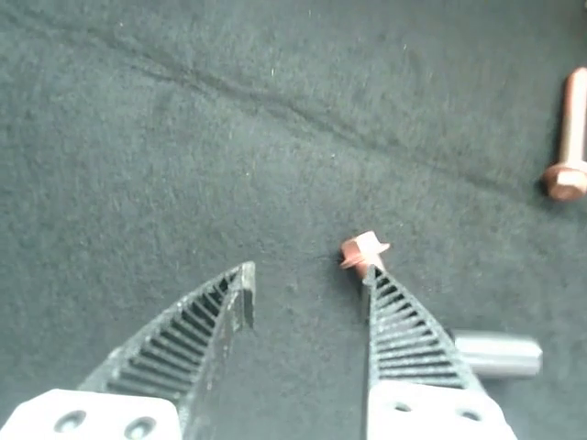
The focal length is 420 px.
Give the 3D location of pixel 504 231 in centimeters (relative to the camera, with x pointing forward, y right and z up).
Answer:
(19.0, 10.0, -0.8)

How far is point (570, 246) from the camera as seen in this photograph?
19.3 centimetres

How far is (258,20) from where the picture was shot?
0.207 meters

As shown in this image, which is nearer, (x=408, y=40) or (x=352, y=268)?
(x=352, y=268)

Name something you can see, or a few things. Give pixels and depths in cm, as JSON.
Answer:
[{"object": "sleeve", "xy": [496, 353], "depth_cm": 15.7}]

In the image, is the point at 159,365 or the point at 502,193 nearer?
the point at 159,365

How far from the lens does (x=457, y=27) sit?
22.6cm

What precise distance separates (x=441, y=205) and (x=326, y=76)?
8.2 centimetres

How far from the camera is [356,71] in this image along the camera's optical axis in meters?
0.206

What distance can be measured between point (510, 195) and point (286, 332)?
0.406 feet

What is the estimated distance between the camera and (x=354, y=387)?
0.160m

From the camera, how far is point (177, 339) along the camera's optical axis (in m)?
0.093

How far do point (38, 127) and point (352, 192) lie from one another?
0.135m

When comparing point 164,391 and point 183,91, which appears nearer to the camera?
point 164,391

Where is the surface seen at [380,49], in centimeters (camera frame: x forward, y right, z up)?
(21.3, 4.8, 8.4)

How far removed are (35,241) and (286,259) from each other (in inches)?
3.80

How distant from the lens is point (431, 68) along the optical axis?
21.4cm

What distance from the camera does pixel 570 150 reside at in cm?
20.1
